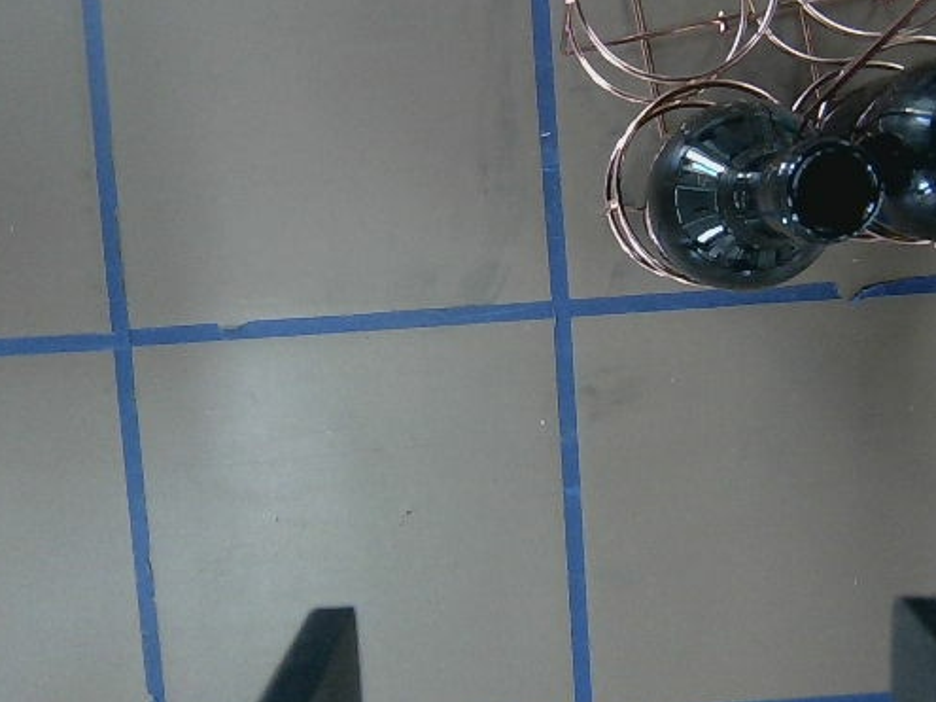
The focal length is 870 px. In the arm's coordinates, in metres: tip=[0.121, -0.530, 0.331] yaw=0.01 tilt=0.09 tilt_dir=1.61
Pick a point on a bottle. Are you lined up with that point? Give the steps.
Bottle: at (742, 169)
Going straight down, the gripper lands at: (580, 398)
Offset right in the picture ≈ 0.052 m
Offset up in the picture ≈ 0.100 m
Picture right, in the arm's axes = (cos(yaw), sin(yaw)) = (cos(0.01), sin(0.01)) = (1.000, 0.010)
Picture up, in the arm's axes = (-sin(yaw), cos(yaw)) = (-0.010, 1.000)
Move = offset right × picture right + offset up × picture up = 0.052 × (1.000, 0.010) + 0.100 × (-0.010, 1.000) = (0.051, 0.101) m
New position = tip + move = (0.121, -0.530) + (0.051, 0.101) = (0.172, -0.429) m
Length of the move = √(0.051² + 0.101²) = 0.113 m
Lined up (within 0.02 m)? 0.113 ≥ 0.02, so no
